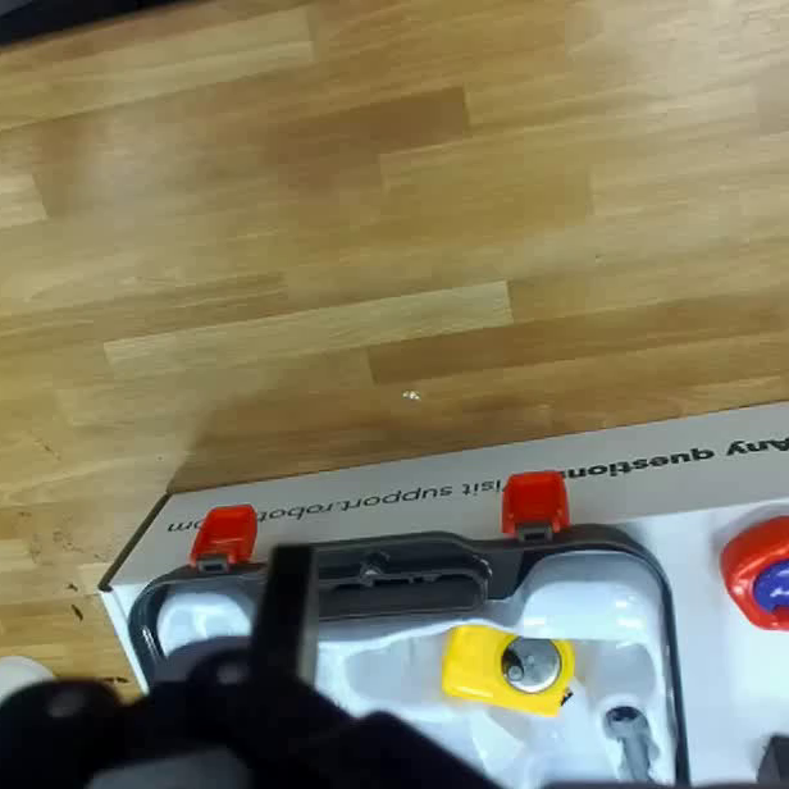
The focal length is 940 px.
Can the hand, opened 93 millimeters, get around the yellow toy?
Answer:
Yes.
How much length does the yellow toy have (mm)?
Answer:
Roughly 67 millimeters at its longest.
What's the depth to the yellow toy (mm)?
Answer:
I'd say 475 millimeters.
